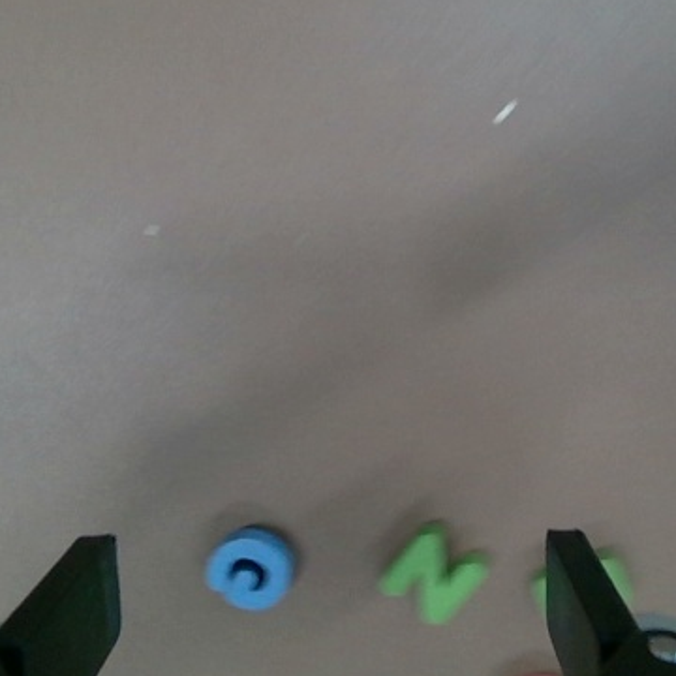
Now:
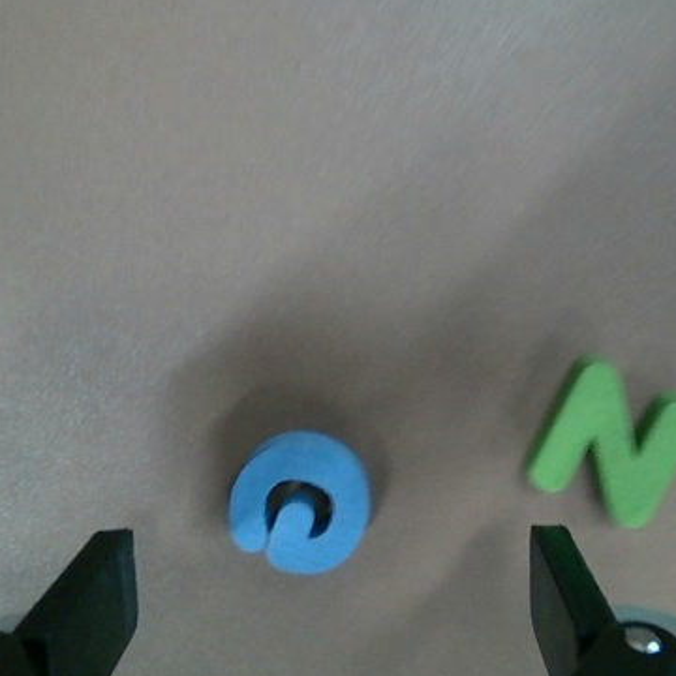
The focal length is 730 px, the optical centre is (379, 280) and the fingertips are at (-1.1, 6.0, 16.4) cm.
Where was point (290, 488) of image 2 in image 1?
[245, 563]
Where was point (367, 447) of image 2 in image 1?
[293, 549]
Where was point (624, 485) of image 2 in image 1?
[435, 601]
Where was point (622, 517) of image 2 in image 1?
[430, 618]
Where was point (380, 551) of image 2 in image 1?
[290, 604]
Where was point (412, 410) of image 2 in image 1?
[323, 533]
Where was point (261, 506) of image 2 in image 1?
[227, 568]
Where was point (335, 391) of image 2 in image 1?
[282, 513]
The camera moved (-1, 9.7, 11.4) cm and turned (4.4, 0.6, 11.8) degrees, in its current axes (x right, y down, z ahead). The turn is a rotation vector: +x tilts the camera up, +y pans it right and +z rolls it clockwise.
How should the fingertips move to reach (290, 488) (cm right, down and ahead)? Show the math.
Same point in image 1: (245, 563)
Lens distortion: small
Corrected for the turn = (245, 563) rotated by (-4.4, -0.6, -11.8) degrees = (301, 653)
Parallax in y = 653 - 488 = 165 px
Pixels from centre = 653 - 280 = 373 px
Depth = (focal length * move down - pixels from centre * move ahead) / parallax = (730 * 9.7 - 373 * 11.4) / 165 = (7081 - 4252.2) / 165 = 2828.8 / 165 = 17.1 cm
Right of the camera = (x - centre x) * depth / focal length = (290 - 379) * 17.1 / 730 = -2.1 cm
Down from the camera = (y - centre y) * depth / focal length = (488 - 280) * 17.1 / 730 = 4.9 cm
From the fingertips = (right, down, depth) - fingertips = (-2.1, 4.9, 17.1) - (-1.1, 6.0, 16.4) = (-1.0, -1.1, 0.7) cm
Between the fingers? maybe
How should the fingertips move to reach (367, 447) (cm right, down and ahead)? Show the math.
Same point in image 1: (293, 549)
Lens distortion: small
Corrected for the turn = (293, 549) rotated by (-4.4, -0.6, -11.8) degrees = (347, 628)
Parallax in y = 628 - 447 = 181 px
Pixels from centre = 628 - 280 = 348 px
Depth = (focal length * move down - pixels from centre * move ahead) / parallax = (730 * 9.7 - 348 * 11.4) / 181 = (7081 - 3967.2) / 181 = 3113.8 / 181 = 17.2 cm
Right of the camera = (x - centre x) * depth / focal length = (367 - 379) * 17.2 / 730 = -0.3 cm
Down from the camera = (y - centre y) * depth / focal length = (447 - 280) * 17.2 / 730 = 3.9 cm
From the fingertips = (right, down, depth) - fingertips = (-0.3, 3.9, 17.2) - (-1.1, 6.0, 16.4) = (0.8, -2.1, 0.8) cm
Between the fingers? no
